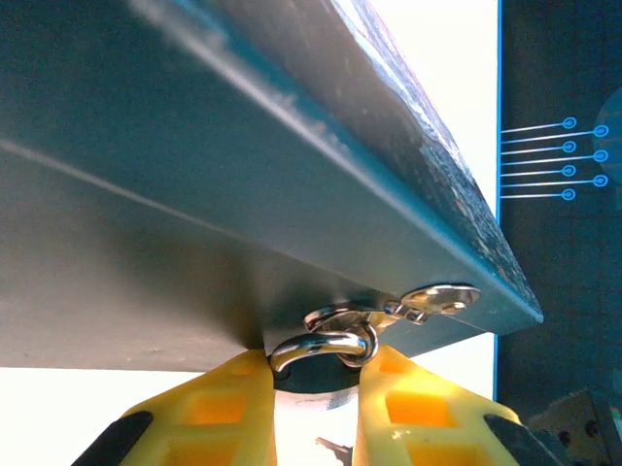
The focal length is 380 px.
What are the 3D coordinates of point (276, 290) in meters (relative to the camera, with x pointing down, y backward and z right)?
(0.011, -0.073, -0.007)

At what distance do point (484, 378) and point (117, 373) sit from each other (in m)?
0.535

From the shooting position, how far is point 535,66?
2.002 feet

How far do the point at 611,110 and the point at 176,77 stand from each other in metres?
0.703

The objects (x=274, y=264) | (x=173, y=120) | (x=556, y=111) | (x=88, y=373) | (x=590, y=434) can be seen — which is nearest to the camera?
(x=173, y=120)

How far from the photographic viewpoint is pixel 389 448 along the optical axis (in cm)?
5.6

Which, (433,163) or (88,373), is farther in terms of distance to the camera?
(88,373)

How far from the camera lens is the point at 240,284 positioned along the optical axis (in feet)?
0.229

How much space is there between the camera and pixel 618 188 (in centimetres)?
53.9

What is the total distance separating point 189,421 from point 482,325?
0.257 ft

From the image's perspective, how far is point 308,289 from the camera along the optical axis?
0.074 m

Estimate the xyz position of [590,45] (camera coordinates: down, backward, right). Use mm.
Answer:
(-283, -565, 422)

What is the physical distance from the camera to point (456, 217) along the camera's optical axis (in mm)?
69

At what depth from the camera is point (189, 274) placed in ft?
0.215

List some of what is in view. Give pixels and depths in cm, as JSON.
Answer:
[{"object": "padlock", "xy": [321, 346], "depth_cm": 7.9}, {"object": "dark blue tin", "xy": [194, 175], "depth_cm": 4.1}]

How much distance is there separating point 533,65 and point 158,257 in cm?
72.9

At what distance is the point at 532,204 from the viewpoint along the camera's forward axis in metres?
0.609

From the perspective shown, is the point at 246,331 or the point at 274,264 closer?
the point at 274,264
